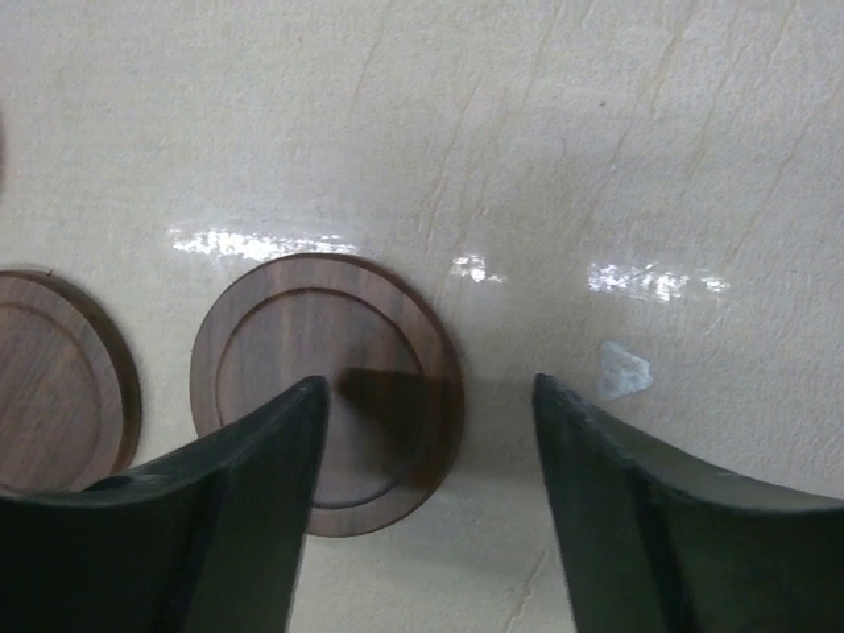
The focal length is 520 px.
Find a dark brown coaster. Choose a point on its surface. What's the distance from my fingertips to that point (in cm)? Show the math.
Where the fingertips would meet: pixel (427, 387), depth ≈ 14.9 cm
Dark brown coaster: pixel (335, 317), depth ≈ 15.8 cm
Ahead = object depth - fingertip depth = 15.8 - 14.9 = 0.9 cm
Right of the fingertips ≈ -2.8 cm
Down from the fingertips ≈ -2.0 cm
Distance = √(ahead² + right² + down²) = √(0.9² + (-2.8)² + (-2.0)²) = 3.6 cm
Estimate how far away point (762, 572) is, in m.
0.05
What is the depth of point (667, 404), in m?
0.15
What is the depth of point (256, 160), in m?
0.16
